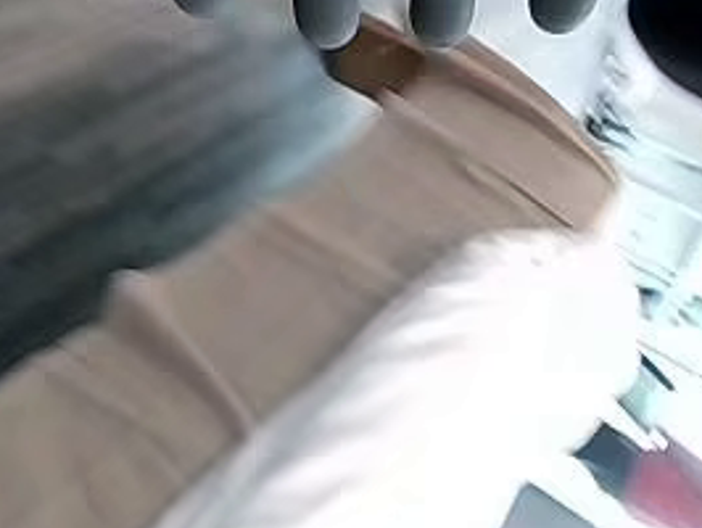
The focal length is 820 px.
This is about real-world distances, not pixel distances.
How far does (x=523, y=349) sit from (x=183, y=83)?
53.9 cm

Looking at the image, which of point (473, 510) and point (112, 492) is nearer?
point (112, 492)

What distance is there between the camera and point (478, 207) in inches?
37.62

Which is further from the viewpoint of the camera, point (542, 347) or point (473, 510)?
point (542, 347)

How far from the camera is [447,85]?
3.583 ft

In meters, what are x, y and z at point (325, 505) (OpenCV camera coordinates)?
(-0.017, 0.184, 0.654)

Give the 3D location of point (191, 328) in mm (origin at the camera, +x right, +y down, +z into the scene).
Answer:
(-139, 56, 758)

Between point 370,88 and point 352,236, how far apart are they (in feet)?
1.292

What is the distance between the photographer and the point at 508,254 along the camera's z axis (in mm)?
861

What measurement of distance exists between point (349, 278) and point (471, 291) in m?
0.123

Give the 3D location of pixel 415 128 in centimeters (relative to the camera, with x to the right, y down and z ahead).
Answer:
(8.1, -16.9, 100.8)

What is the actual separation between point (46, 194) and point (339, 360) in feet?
1.394

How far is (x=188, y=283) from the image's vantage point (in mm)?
791

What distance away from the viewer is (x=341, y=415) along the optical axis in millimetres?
700

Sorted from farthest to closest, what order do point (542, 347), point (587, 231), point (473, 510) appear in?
point (587, 231) → point (542, 347) → point (473, 510)

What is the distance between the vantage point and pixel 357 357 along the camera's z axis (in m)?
0.754

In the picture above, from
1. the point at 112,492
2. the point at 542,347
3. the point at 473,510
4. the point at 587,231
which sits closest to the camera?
the point at 112,492

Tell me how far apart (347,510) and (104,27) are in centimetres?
57.5

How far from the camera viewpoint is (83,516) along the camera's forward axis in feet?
2.126

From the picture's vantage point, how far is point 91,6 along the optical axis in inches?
34.75

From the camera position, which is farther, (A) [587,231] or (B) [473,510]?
(A) [587,231]

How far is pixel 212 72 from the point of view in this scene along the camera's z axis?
3.505ft

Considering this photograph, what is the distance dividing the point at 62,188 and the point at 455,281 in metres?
0.472
